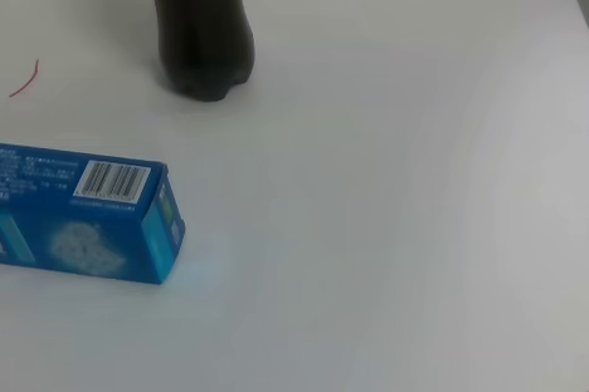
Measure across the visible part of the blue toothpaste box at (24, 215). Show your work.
True size ≈ 6.8 cm
Edges: (19, 264), (33, 147)
Apparent size = √((33 − 19)² + (264 − 147)²) = 118 px
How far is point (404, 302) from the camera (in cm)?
41.1
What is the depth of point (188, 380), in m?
0.390
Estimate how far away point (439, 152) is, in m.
0.475
